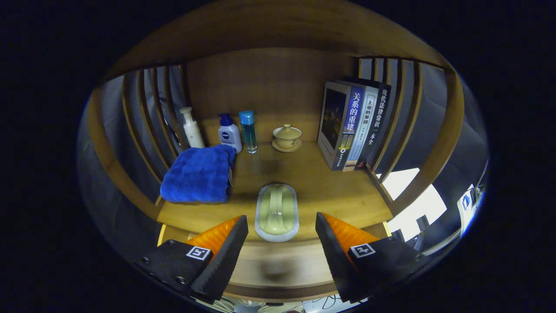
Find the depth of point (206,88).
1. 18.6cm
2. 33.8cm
2
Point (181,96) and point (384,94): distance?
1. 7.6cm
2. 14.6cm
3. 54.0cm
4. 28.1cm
3
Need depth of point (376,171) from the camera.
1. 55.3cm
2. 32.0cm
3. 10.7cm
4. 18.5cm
2
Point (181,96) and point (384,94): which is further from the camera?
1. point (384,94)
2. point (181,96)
2
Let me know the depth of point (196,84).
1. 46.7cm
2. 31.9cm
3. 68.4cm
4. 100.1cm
2
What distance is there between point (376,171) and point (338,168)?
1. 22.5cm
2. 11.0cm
2
